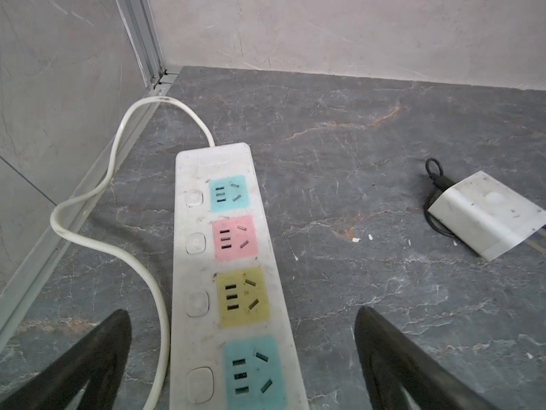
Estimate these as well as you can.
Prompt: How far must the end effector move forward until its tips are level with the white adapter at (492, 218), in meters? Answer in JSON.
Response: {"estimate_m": 0.091}

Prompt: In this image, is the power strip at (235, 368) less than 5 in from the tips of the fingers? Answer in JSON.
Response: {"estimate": true}

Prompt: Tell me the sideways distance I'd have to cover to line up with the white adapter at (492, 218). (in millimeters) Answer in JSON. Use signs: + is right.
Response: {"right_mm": 201}

